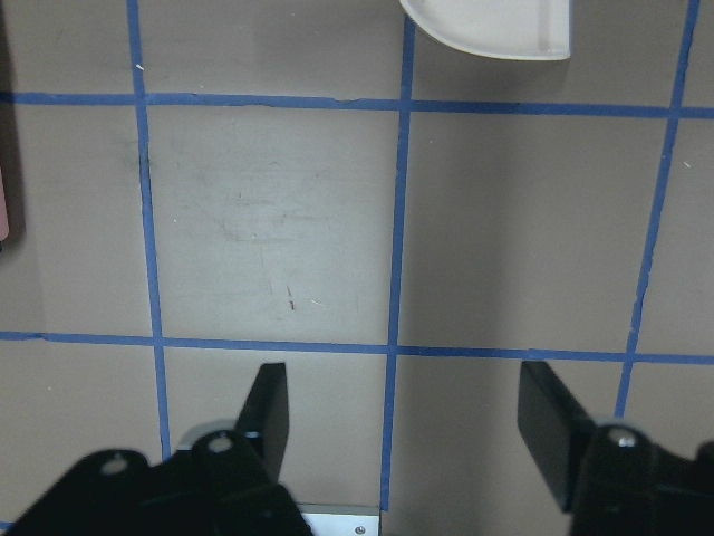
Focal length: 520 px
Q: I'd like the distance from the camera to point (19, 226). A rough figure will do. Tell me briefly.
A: Along the camera's viewing axis, point (19, 226) is 19 inches out.
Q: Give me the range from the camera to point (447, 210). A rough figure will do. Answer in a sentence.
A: The distance between the camera and point (447, 210) comes out to 19 inches.
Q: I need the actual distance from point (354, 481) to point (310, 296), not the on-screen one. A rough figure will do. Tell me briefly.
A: From point (354, 481) to point (310, 296) it is 8 inches.
